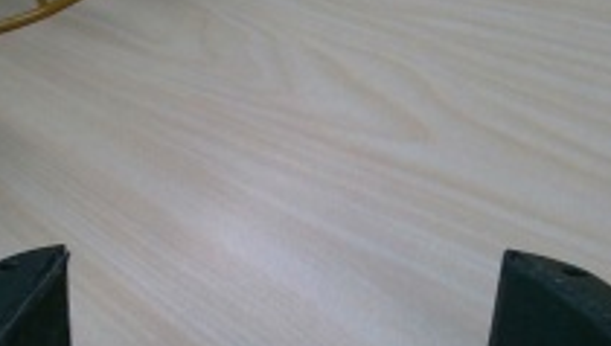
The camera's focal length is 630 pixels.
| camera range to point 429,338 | 17cm |
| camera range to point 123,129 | 25cm |
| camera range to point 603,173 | 20cm |
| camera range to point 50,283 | 8cm |
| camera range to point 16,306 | 7cm |
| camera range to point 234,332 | 18cm |
